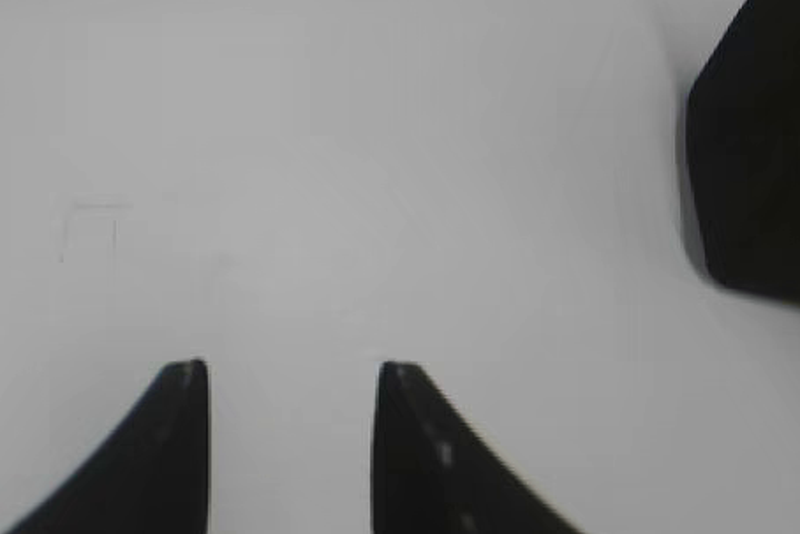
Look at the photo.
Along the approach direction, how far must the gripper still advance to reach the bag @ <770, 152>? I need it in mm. Ignoring sideways offset, the bag @ <770, 152> is ahead of the fingertips along the approach axis by 251 mm.
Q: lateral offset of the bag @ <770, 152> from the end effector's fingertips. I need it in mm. The TCP must translate sideways to align with the bag @ <770, 152>, by 203 mm to the right.
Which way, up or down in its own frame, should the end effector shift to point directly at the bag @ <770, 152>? For pointing at the bag @ <770, 152>, the required vertical shift in gripper coordinates is down.
